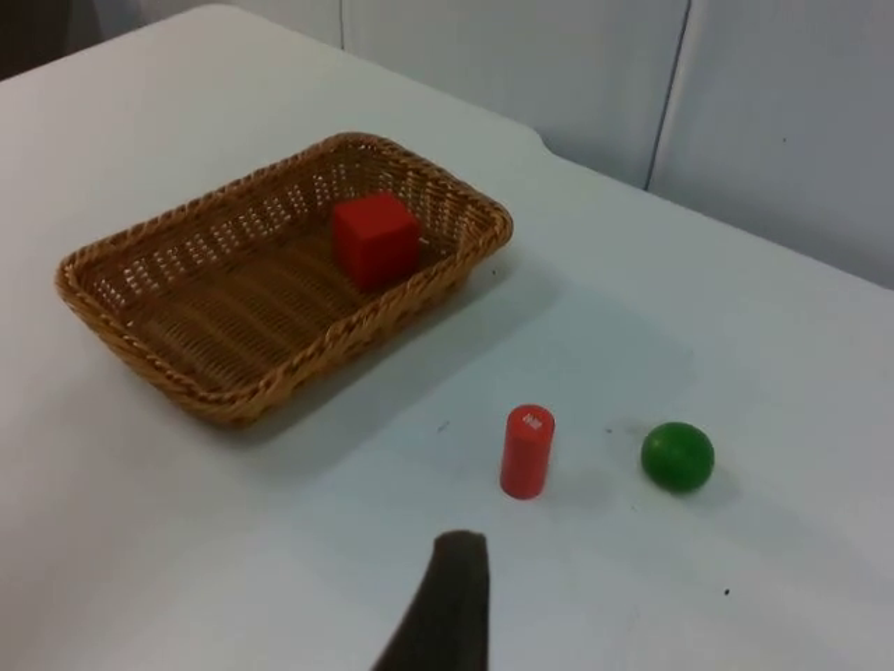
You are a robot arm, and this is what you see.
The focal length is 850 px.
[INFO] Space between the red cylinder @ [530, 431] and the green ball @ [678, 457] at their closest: 2.5 inches
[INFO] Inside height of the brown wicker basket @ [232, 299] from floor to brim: 2.2 inches
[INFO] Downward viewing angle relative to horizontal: 42°
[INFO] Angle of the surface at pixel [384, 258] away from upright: 1°
